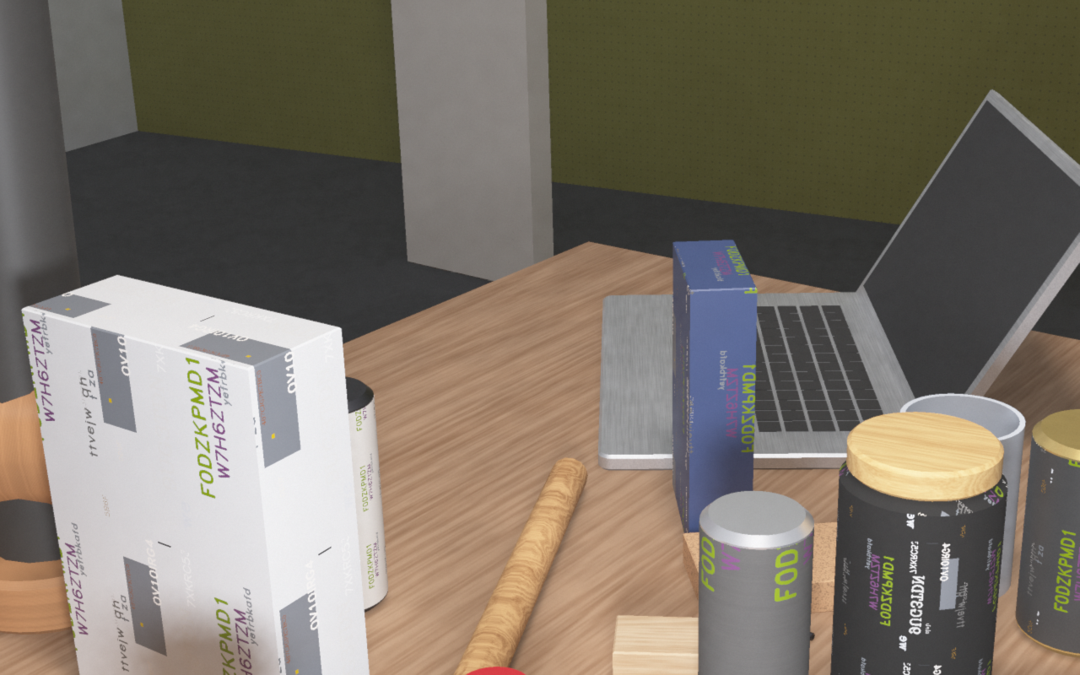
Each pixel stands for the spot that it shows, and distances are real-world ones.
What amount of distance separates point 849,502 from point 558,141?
3581 mm

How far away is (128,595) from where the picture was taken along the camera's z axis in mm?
779

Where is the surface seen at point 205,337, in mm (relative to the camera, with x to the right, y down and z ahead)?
(-155, 0, 709)

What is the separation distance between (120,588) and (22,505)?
0.427 feet

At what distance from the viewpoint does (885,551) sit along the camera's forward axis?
0.719m

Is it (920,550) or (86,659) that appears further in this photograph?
(86,659)

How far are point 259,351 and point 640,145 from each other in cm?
350.1

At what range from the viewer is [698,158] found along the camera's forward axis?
4.051 m

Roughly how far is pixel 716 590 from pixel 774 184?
334.0 centimetres

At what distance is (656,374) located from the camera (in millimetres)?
1194

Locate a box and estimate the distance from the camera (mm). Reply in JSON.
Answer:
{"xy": [711, 375], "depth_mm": 906}

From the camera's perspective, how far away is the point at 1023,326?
100.8 cm

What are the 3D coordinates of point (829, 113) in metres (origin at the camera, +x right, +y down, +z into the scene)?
(0.726, -0.561, 3.822)

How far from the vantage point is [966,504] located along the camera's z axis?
707mm

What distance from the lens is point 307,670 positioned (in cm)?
74.2

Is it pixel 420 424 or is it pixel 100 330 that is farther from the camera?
pixel 420 424

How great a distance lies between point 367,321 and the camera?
327.6 centimetres

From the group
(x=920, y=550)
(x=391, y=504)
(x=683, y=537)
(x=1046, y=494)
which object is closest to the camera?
(x=920, y=550)
